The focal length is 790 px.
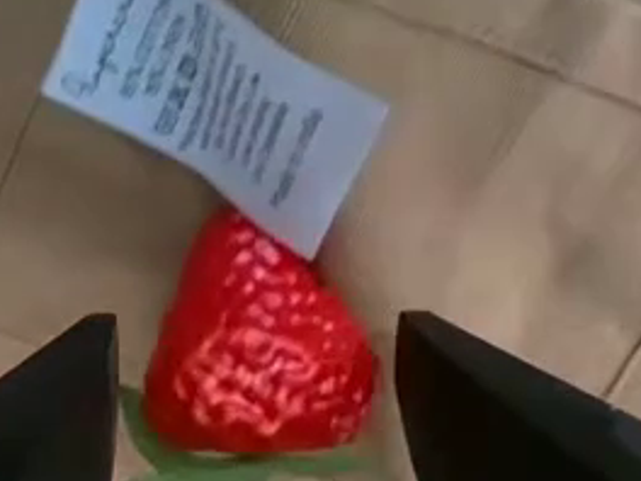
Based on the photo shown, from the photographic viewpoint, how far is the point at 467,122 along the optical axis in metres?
0.114

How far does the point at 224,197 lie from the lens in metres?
0.115

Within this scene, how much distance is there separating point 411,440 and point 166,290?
0.146ft

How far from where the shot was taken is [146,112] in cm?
10.8

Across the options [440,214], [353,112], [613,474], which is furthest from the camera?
[440,214]

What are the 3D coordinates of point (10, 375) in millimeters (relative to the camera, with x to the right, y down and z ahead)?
(-34, 15, 82)

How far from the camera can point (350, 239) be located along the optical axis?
0.123 m

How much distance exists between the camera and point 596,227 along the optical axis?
12.5 cm

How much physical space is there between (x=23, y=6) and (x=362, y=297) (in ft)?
0.215

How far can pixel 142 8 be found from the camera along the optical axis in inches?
4.00

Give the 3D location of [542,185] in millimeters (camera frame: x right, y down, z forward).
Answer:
(31, -8, 120)

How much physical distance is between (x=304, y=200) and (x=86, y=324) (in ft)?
0.107

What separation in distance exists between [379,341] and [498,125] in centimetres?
3.7

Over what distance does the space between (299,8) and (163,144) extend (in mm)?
27

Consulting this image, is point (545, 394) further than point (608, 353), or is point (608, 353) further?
point (608, 353)

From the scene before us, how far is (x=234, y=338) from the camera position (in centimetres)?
10.9

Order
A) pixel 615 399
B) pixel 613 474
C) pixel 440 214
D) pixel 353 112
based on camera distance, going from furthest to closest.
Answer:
pixel 615 399, pixel 440 214, pixel 353 112, pixel 613 474

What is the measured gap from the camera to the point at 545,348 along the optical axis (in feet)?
0.449

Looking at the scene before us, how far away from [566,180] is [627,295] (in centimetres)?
2.5

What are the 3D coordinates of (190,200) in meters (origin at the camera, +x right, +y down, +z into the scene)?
(-0.020, -0.006, 0.117)

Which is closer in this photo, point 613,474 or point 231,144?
point 613,474

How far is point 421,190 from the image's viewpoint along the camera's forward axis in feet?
0.390
